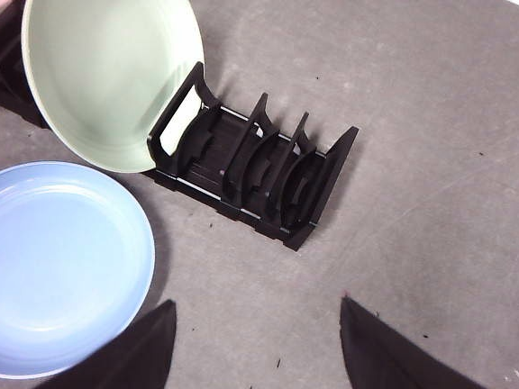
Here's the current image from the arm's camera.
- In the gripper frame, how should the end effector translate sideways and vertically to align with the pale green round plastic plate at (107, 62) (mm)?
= left 142 and up 67
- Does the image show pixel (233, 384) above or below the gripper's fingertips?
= Below.
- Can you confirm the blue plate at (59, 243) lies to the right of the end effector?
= No.
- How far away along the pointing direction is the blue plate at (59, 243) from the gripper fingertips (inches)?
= 10.0
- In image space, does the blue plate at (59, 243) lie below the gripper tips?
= No.
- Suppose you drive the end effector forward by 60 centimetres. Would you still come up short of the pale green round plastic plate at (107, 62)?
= No.
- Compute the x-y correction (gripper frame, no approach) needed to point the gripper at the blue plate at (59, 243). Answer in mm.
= left 192 and down 96
